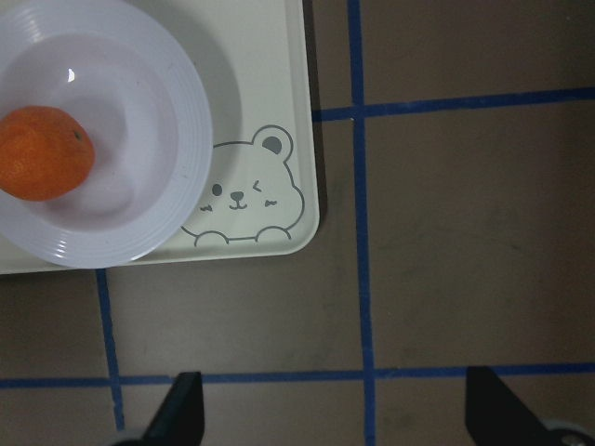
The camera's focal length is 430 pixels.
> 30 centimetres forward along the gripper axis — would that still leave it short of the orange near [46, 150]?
No.
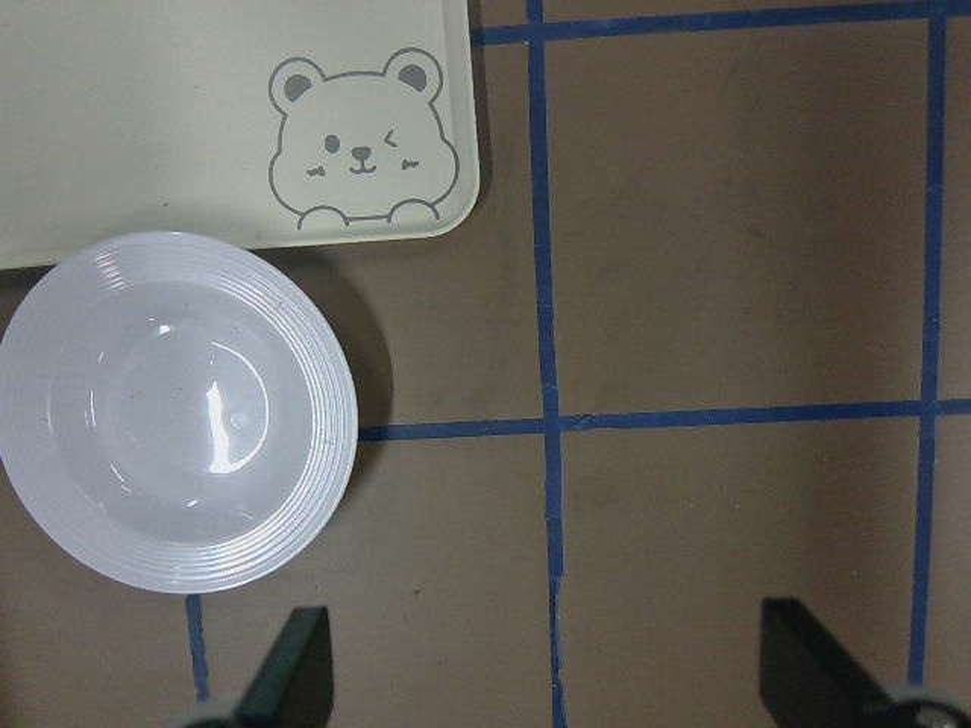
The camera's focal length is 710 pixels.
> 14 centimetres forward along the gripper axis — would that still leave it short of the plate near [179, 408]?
Yes.
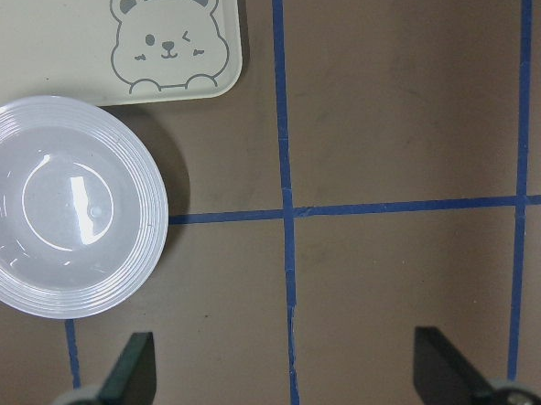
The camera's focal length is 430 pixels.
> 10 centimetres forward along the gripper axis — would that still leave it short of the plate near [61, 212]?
Yes.
